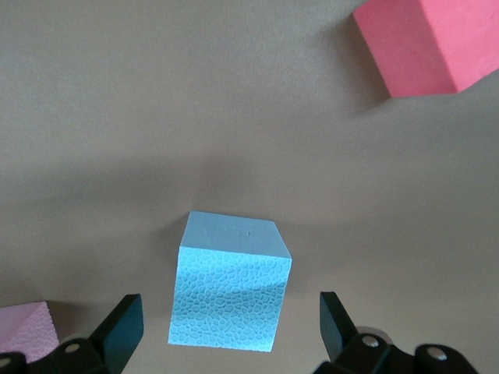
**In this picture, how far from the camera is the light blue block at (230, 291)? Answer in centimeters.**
15.9

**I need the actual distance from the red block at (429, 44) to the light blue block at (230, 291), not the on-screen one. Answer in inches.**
6.3

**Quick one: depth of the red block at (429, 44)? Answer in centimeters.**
14.6

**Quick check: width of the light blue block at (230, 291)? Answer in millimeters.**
58

